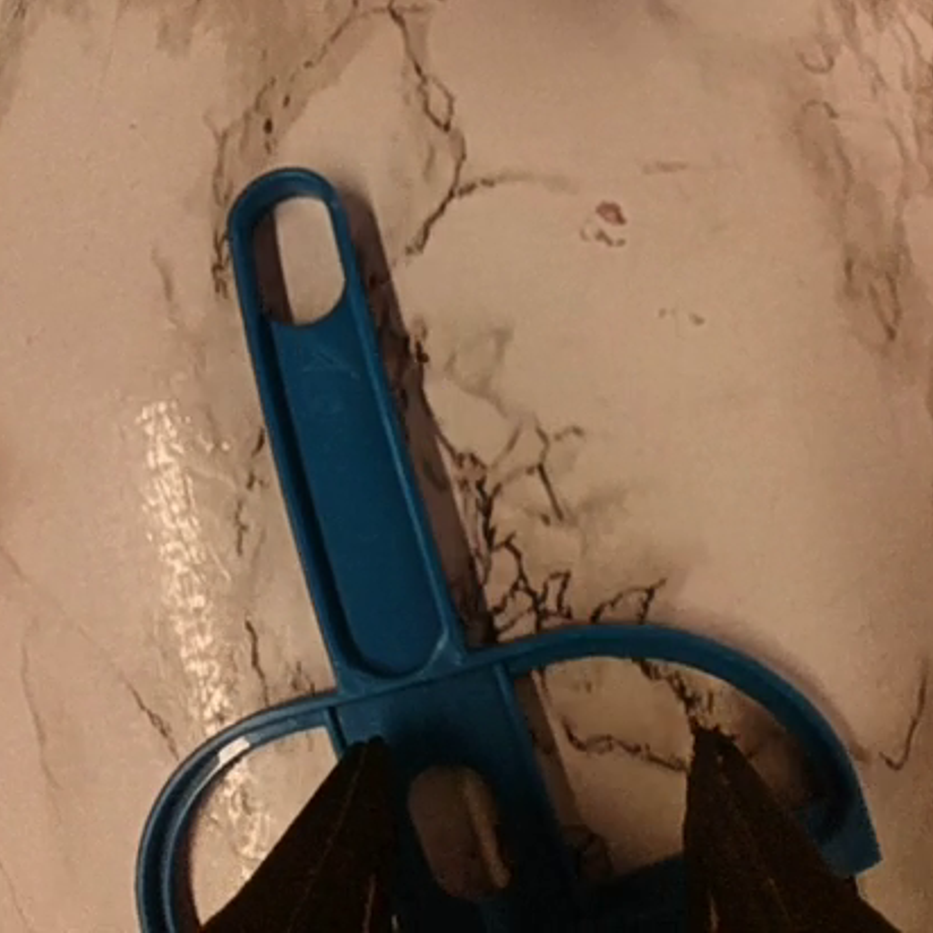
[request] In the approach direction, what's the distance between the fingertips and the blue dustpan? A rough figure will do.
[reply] ~0.01m
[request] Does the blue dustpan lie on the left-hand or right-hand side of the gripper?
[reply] left
